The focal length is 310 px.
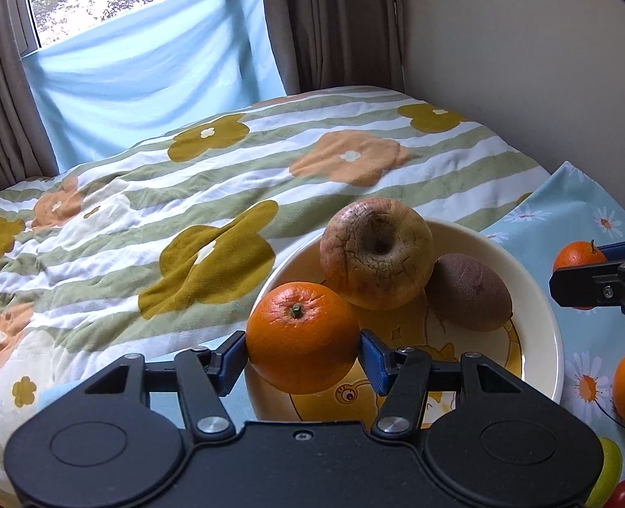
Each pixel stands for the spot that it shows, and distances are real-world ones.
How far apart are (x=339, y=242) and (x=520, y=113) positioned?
956 mm

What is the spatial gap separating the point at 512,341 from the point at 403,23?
1355mm

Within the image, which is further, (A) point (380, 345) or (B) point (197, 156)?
(B) point (197, 156)

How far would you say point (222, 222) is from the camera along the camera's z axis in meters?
0.59

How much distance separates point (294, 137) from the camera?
2.616ft

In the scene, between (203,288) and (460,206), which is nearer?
(203,288)

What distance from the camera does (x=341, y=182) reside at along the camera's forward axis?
60.7 cm

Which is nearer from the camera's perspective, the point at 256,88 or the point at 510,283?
the point at 510,283

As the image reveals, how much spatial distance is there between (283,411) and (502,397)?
4.65 inches

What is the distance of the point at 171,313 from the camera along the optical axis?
1.408ft

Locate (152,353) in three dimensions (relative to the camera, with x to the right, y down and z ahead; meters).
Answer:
(-0.230, 0.141, 0.381)

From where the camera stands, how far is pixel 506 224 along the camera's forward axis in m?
0.28

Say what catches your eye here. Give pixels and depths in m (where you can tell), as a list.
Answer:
- brown kiwi [470,293]: 0.168 m
- cream bowl [542,311]: 0.157 m
- wrinkled yellowish apple [376,254]: 0.171 m
- green fruit [607,479]

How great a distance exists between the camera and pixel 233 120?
0.89 meters

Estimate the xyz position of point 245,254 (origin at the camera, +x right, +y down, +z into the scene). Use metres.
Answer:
(-0.109, 0.000, 0.493)

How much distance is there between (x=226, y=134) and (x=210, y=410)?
2.938 feet

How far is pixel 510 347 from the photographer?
167mm

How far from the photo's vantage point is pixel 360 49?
1.12m
